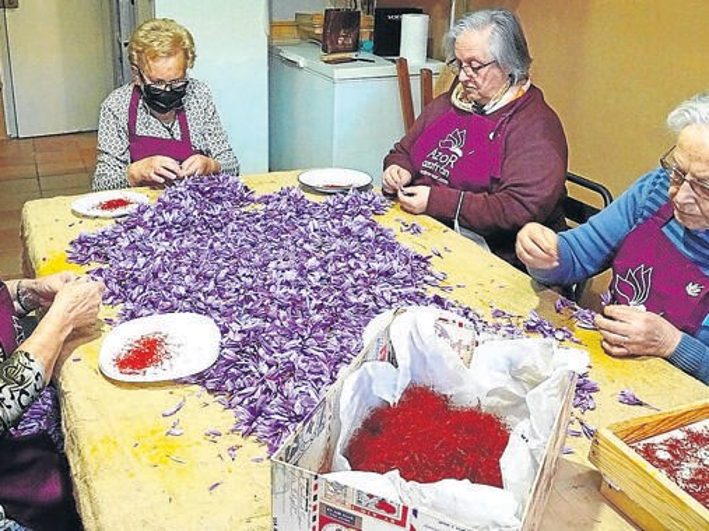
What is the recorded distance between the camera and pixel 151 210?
223cm

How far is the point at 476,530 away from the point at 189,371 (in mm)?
752

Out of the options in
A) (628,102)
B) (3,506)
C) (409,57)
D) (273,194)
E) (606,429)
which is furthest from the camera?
(409,57)

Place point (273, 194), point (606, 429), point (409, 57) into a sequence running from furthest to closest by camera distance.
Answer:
point (409, 57) → point (273, 194) → point (606, 429)

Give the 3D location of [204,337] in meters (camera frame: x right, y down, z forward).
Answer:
(-0.31, 0.15, 1.57)

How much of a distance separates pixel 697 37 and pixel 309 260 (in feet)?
5.78

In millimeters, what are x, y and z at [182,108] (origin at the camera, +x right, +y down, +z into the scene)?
(-650, -594, 2871)

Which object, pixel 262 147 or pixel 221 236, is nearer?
pixel 221 236

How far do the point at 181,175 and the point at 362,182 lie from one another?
0.62 m

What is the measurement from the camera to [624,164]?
3132mm

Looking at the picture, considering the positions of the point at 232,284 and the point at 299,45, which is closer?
the point at 232,284

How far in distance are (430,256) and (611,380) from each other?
682 mm

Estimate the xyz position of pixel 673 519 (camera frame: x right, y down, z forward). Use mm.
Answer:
(439, 350, 1067)

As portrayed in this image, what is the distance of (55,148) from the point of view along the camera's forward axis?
6233mm

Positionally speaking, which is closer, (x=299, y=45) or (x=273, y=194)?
(x=273, y=194)

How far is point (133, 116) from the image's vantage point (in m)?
2.82

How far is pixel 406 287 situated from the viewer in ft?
5.98

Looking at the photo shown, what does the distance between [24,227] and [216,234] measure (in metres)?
0.64

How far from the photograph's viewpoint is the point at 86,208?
230 cm

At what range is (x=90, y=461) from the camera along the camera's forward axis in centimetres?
124

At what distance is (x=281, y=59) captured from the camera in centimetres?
431

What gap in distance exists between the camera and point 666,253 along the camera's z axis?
177 cm

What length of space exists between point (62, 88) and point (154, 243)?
510 centimetres
